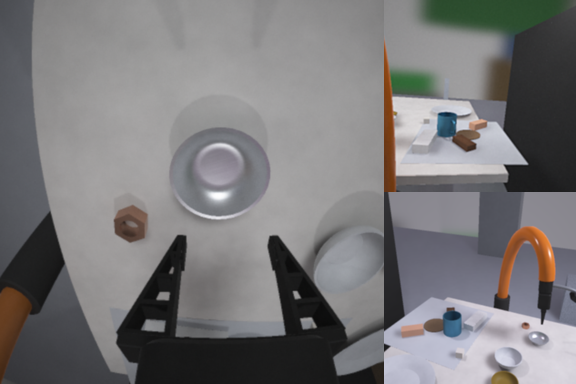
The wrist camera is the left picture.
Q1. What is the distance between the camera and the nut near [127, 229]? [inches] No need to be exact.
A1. 10

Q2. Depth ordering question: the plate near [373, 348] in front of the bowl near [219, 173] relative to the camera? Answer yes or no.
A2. No

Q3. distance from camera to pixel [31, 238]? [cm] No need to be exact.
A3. 41

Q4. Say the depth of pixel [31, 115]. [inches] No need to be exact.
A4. 35

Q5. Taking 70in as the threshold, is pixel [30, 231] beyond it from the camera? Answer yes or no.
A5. No

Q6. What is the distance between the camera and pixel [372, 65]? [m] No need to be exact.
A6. 0.18

